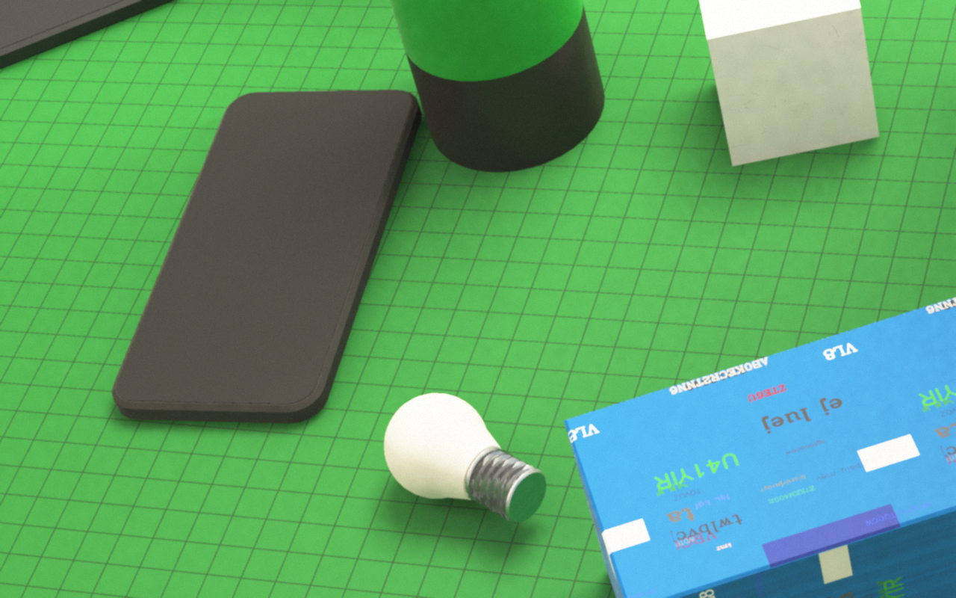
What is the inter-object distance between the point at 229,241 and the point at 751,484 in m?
0.252

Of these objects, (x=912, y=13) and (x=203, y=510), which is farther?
(x=912, y=13)

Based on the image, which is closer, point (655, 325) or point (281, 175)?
point (655, 325)

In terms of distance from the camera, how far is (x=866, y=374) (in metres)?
0.669

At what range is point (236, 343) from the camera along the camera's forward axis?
31.88 inches

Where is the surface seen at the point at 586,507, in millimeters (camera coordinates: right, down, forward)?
(31, 60, 743)

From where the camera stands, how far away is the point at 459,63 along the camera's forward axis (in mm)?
820

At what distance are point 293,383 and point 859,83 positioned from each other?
19.8 centimetres

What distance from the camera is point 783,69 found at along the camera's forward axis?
0.803 m

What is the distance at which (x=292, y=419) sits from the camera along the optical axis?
789 mm

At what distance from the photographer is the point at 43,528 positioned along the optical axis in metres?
0.784

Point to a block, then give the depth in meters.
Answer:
[789,75], 0.804 meters

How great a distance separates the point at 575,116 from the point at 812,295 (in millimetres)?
110

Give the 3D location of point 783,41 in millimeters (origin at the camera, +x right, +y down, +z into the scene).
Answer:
(94, -79, 795)

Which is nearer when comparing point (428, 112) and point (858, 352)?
point (858, 352)

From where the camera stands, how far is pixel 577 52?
2.741 ft

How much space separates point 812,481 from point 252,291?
0.240 m

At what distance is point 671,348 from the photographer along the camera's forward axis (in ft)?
2.558
